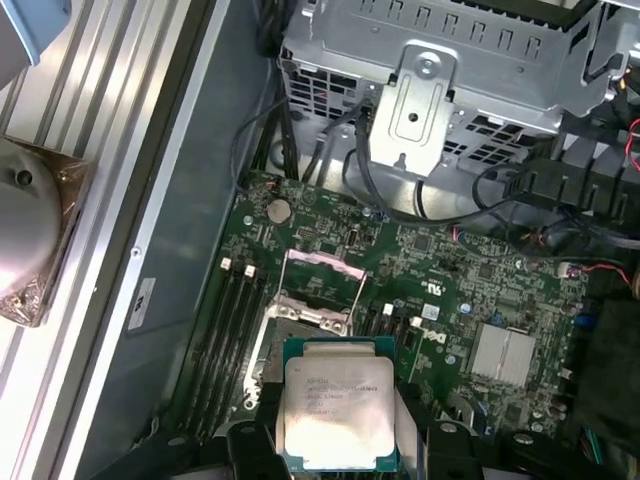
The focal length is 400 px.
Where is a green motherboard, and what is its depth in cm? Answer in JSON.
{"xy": [447, 292], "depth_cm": 33.1}
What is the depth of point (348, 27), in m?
0.264
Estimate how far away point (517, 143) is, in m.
0.290
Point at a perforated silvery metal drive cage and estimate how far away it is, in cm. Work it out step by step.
Location: (465, 82)
Edge pixels: (286, 88), (609, 88)
Span in the image = 609 - 286 = 323 px
Real span ≈ 21.0 cm
Distance from the camera = focal length · real span / span in the image = 400 · 21.0 / 323 = 26.0 cm
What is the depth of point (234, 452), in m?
0.099
